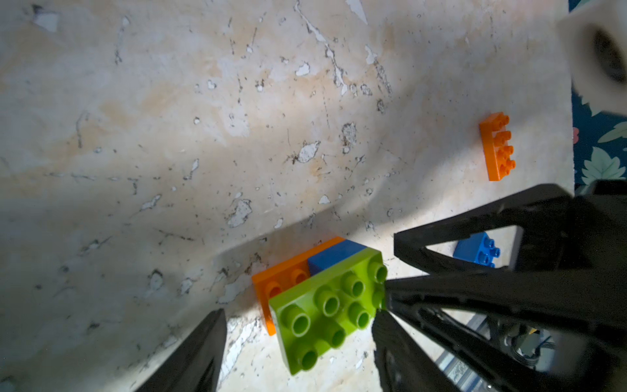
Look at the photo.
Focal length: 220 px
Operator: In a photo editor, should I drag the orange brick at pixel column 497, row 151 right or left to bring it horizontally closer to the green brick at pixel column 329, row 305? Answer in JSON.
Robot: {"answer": "left"}
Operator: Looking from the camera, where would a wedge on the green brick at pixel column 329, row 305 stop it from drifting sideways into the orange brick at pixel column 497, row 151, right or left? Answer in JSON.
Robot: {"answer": "right"}
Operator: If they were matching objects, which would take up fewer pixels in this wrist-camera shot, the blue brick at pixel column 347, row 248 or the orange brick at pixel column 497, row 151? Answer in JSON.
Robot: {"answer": "the orange brick"}
